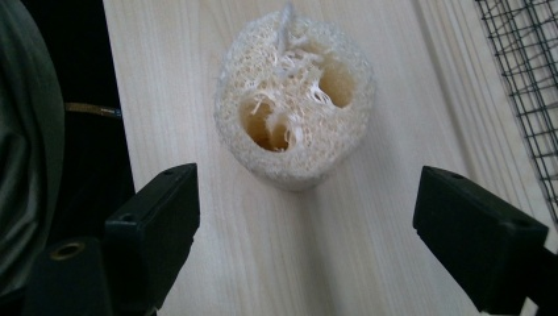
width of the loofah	0.06 m.
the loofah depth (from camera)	0.11 m.
